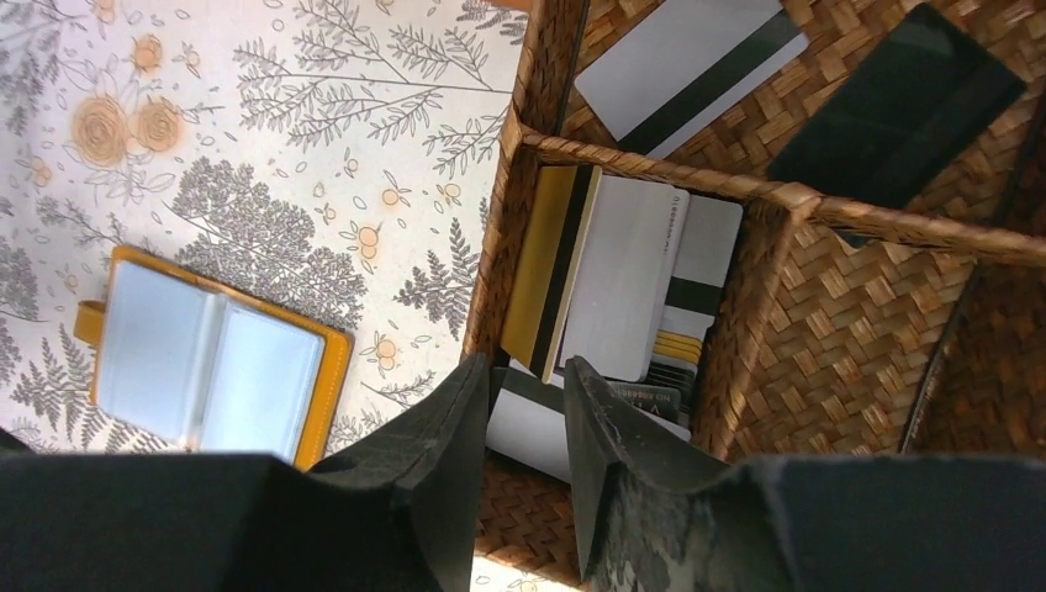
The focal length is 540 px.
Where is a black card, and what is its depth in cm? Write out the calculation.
Pixel: (896, 105)
Opposite edges: (847, 80), (939, 173)
Span in the image = √((939 - 847)² + (173 - 80)²) = 131 px
Real span ≈ 5.4 cm
Depth = focal length × real span / span in the image = 540 × 5.4 / 131 = 22.3 cm
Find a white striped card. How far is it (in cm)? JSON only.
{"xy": [692, 69], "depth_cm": 23.2}
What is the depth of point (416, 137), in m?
0.266
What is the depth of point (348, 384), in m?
0.293
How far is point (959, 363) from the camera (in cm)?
21.9
